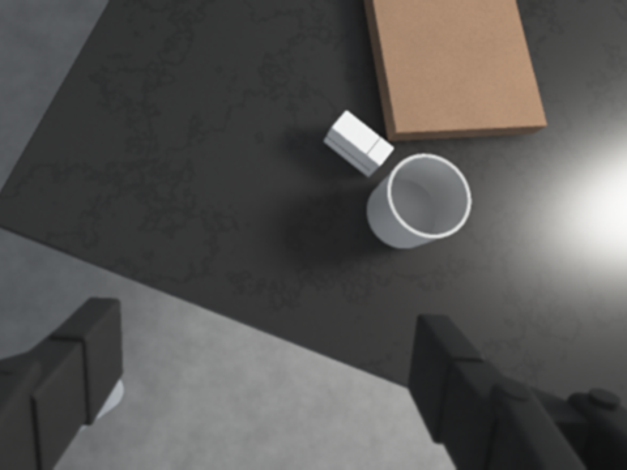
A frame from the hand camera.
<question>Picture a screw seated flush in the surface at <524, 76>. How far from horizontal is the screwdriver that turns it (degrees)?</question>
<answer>90</answer>
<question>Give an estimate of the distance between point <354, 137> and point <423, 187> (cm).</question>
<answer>9</answer>
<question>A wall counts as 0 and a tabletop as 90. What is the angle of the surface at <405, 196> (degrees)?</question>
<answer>90</answer>
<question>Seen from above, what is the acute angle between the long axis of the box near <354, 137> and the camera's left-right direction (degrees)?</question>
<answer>37</answer>
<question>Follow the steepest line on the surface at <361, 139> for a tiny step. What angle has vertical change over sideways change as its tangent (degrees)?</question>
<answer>1</answer>
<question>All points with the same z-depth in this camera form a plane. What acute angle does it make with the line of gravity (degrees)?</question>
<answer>72</answer>
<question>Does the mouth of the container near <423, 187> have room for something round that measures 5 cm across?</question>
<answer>yes</answer>
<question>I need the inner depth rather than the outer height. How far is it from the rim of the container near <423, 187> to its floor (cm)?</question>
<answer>5</answer>
